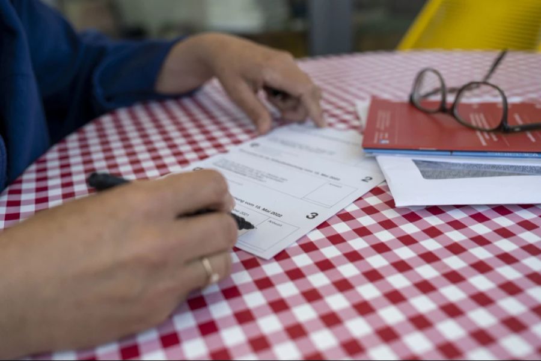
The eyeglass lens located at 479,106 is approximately 5 cm in width.
